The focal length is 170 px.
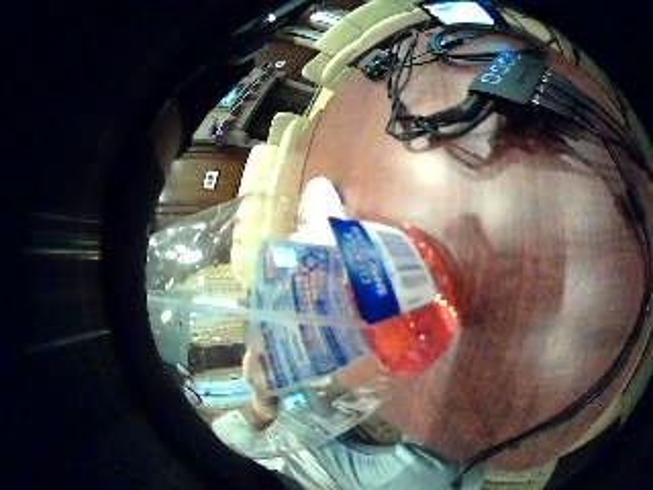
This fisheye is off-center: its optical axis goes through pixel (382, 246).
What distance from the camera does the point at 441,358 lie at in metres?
0.111

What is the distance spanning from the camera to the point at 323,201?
0.231m

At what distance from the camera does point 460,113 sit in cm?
7.5

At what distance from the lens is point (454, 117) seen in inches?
3.22
